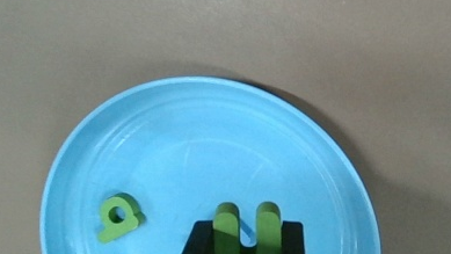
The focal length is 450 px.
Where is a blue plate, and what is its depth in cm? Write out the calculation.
Pixel: (182, 144)
Opposite edges: (45, 187), (363, 185)
Size in pixels = √((363 − 45)² + (187 − 185)²) = 318 px
True size ≈ 18.2 cm
Depth = focal length × true size ÷ size in pixels = 450 × 18.2 ÷ 318 = 25.8 cm
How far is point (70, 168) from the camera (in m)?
0.264
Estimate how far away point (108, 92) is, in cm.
27.4
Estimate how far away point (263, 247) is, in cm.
14.7
